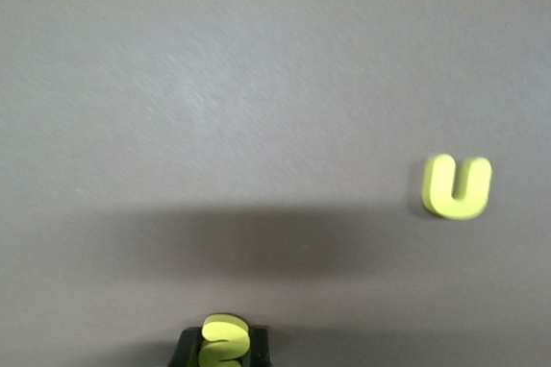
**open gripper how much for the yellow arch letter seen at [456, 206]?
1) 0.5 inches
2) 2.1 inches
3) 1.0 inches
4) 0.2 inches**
3)

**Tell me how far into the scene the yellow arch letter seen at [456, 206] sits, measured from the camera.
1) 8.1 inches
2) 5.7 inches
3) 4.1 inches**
2)

